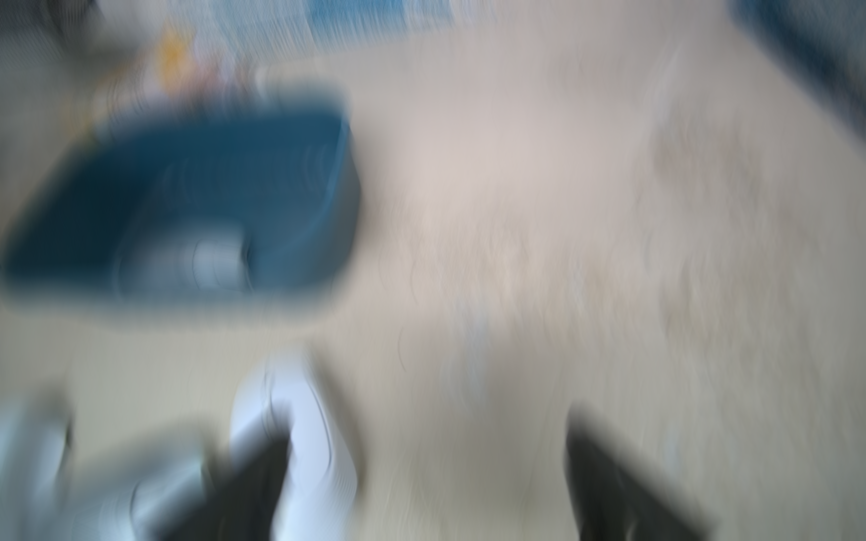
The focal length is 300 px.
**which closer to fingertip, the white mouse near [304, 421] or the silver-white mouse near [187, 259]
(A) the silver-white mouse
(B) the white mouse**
(B)

